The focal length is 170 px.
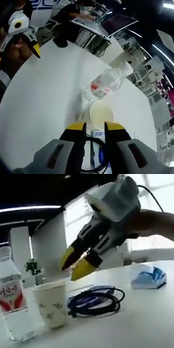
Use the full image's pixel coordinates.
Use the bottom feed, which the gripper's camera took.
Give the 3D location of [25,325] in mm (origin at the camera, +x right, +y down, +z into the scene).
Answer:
(-120, 111, 278)

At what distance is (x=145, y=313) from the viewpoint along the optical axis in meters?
0.306

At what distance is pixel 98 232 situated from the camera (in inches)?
12.63

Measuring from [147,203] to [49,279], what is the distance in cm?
224.0

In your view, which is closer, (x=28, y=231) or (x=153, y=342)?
(x=153, y=342)

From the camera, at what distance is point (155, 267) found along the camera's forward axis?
1.982ft

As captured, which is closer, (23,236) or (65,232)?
(65,232)

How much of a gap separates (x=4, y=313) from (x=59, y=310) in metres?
0.110

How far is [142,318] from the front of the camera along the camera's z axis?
0.285 metres

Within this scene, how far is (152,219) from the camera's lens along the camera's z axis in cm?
29.5

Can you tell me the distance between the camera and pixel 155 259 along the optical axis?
273.1 centimetres

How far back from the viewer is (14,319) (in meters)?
0.267

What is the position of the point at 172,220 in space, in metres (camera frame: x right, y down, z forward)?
(0.159, -0.088, 0.290)

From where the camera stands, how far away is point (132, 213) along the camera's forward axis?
0.275 m

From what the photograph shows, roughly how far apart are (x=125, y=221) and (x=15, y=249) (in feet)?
20.204

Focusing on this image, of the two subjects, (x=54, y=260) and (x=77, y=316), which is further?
(x=54, y=260)

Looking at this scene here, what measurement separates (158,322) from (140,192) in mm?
3146
